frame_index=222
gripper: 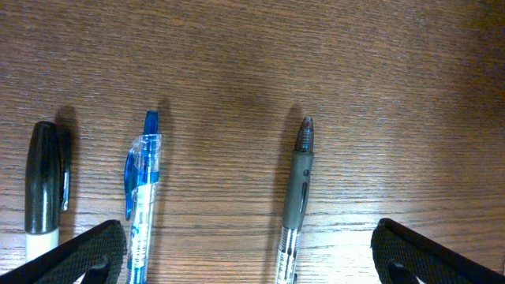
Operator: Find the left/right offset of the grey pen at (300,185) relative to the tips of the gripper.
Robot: Right 0.9 inches
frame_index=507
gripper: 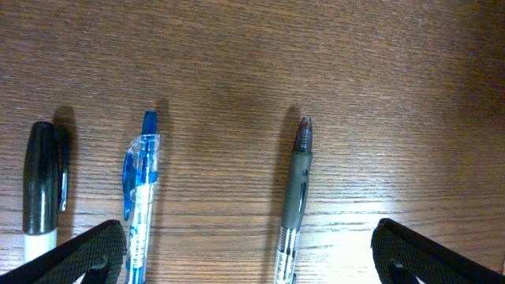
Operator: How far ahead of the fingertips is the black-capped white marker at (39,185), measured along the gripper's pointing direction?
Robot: 0.8 inches
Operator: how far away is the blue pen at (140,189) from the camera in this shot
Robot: 4.7 inches
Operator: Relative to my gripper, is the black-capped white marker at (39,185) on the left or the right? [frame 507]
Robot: Left
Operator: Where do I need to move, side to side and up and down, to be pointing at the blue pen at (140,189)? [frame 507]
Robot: Left 2.0 inches / up 0.0 inches
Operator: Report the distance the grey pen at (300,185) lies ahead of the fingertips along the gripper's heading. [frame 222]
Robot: 1.3 inches
